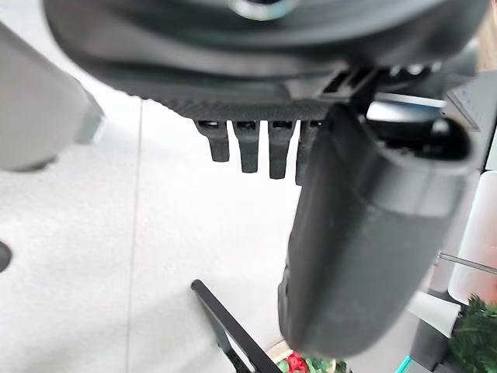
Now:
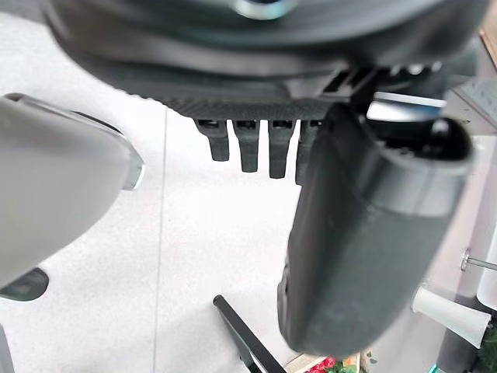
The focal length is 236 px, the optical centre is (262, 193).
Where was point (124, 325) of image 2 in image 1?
[95, 308]
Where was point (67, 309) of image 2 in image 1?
[32, 288]
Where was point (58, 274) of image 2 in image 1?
[23, 250]
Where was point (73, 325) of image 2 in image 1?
[39, 305]
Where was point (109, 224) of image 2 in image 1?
[80, 199]
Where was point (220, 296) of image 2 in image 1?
[198, 280]
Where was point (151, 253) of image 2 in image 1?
[125, 233]
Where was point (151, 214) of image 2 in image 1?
[126, 191]
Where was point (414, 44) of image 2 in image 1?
on the gripper
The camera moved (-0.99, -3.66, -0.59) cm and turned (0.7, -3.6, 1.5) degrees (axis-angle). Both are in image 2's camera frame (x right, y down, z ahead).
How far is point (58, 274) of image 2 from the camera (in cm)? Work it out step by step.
Match in image 1: (23, 250)
Lens distortion: small
With the camera's turn undone = (23, 250) rotated by (-0.7, 3.6, -1.5) degrees = (52, 255)
Disparity in y = 255 − 274 = -19 px
Pixels from centre = 255 − 193 = 62 px
Depth = (focal length × move down − pixels from centre × move ahead) ÷ disparity = (236 × (-3.66) − 62 × (-0.59)) ÷ (-19) = (-863.76 − (-36.58)) ÷ (-19) = -827.18 ÷ (-19) = 43.5 cm
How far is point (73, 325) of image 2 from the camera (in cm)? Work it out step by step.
Match in image 1: (39, 305)
Lens distortion: small
With the camera's turn undone = (39, 305) rotated by (-0.7, 3.6, -1.5) degrees = (67, 308)
Disparity in y = 308 − 325 = -17 px
Pixels from centre = 308 − 193 = 115 px
Depth = (focal length × move down − pixels from centre × move ahead) ÷ disparity = (236 × (-3.66) − 115 × (-0.59)) ÷ (-17) = (-863.76 − (-67.85)) ÷ (-17) = -795.91 ÷ (-17) = 46.8 cm
